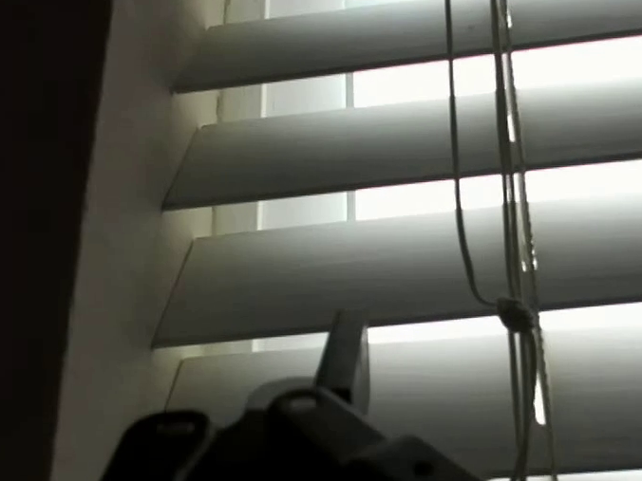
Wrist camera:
please estimate depth for pixel column 50, row 27
=> About 21.4 centimetres from the camera.
Which is nearer to us in this shot, the knot located at column 516, row 315 or pixel column 355, row 120?
=> That's the knot located at column 516, row 315.
Looking at this photo, what's the depth of pixel column 143, row 393?
=> It's 20.2 centimetres away.
Camera-to-pixel column 61, row 194 range?
=> It's about 19.4 centimetres away.
I need to know: is pixel column 415, row 273 over 10 centimetres from the camera? Write 1 for yes and 0 for no.
=> 1
